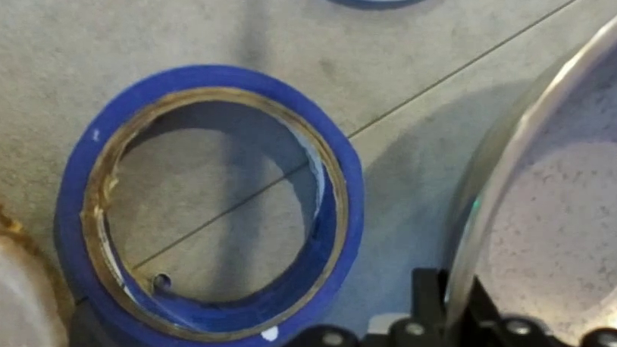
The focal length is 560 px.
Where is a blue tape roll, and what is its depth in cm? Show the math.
Location: (173, 321)
Edges: (56, 210), (363, 210)
Size in pixels = 363 − 56 = 307 px
Real size ≈ 9.6 cm
Depth = focal length × real size ÷ size in pixels = 560 × 9.6 ÷ 307 = 17.5 cm
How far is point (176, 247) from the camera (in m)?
0.20
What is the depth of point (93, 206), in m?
0.16
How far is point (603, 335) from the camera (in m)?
0.12
